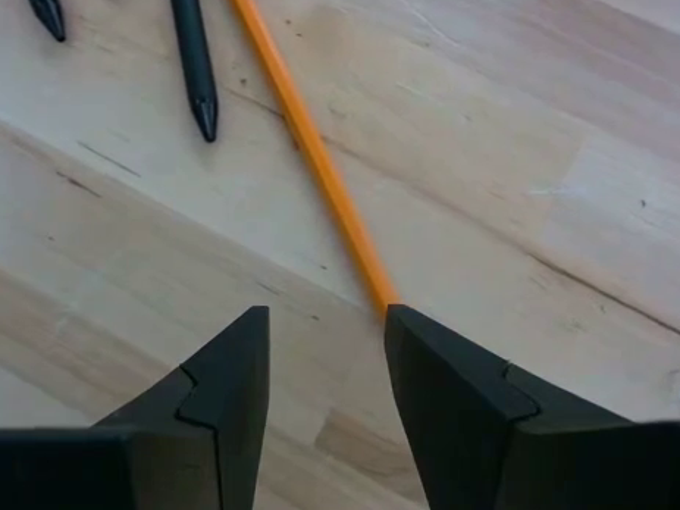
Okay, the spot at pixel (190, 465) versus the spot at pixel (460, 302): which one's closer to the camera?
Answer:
Going with the spot at pixel (190, 465).
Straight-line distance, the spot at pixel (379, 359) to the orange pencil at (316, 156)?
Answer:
Roughly 6.8 centimetres in a straight line.
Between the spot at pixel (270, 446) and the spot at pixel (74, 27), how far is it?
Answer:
About 16.0 centimetres.
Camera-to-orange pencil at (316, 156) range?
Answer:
Roughly 15.8 centimetres.
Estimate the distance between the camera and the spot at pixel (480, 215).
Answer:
Depth: 16.1 centimetres.
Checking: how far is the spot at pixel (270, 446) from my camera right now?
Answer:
Depth: 14.6 centimetres.
